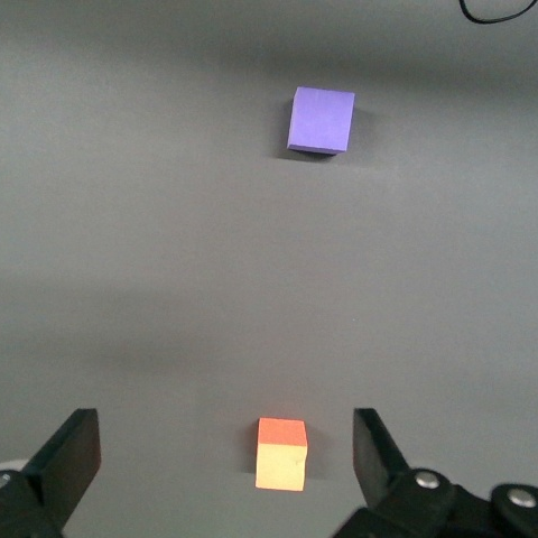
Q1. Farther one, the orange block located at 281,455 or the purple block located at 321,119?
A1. orange block

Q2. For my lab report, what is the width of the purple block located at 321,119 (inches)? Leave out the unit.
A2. 2.6

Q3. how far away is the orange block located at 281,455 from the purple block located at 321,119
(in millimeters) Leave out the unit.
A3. 400

